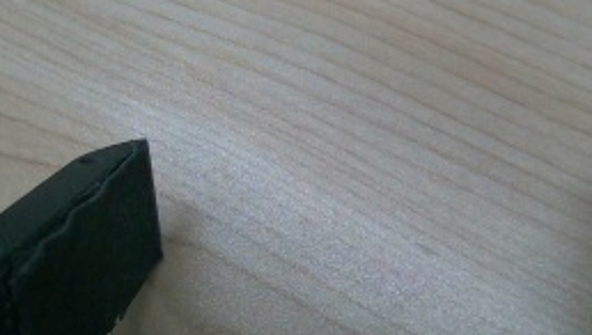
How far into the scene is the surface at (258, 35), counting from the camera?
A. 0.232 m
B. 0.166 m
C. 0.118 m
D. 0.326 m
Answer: C.
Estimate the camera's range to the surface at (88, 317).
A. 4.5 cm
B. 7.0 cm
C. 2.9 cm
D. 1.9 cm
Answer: B.
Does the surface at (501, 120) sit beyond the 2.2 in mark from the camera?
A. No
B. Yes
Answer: B.
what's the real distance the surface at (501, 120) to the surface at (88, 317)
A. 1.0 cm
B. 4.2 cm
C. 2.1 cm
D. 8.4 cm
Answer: D.
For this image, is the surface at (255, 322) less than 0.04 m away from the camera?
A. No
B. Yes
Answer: A.
